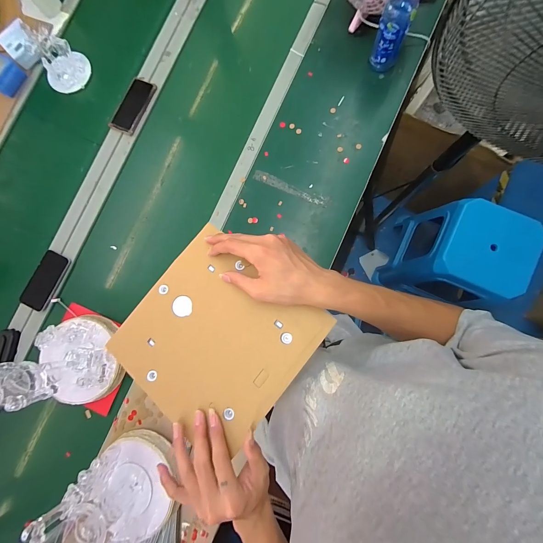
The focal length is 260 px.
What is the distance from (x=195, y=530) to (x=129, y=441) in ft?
0.827

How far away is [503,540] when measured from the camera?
5.01 inches

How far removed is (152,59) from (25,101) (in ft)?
1.296

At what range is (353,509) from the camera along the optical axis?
0.189 meters

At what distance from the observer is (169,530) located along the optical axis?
601mm

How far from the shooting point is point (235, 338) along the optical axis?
1.081ft

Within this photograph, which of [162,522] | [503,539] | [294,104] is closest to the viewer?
[503,539]

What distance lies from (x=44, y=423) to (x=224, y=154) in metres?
0.978

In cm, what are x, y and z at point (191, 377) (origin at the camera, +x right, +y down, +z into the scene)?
(-9.9, 13.2, 32.7)

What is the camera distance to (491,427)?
0.161 meters

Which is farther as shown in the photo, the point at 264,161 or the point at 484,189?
the point at 484,189

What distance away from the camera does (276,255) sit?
0.982 feet

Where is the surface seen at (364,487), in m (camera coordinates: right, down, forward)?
(0.068, 0.156, 0.192)

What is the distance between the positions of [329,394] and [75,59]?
3.583ft

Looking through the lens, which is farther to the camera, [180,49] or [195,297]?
[180,49]

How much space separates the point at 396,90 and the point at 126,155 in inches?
29.85

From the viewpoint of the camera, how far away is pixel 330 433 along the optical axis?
25.5 centimetres

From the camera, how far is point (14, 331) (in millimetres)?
699

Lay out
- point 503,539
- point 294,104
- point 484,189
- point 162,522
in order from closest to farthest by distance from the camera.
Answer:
point 503,539, point 162,522, point 294,104, point 484,189

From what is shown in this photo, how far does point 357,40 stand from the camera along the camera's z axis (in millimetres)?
727

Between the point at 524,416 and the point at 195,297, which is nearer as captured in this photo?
the point at 524,416

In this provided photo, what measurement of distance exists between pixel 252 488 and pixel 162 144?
81.5 centimetres

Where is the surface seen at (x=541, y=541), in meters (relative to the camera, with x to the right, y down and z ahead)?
(0.124, 0.124, 0.121)
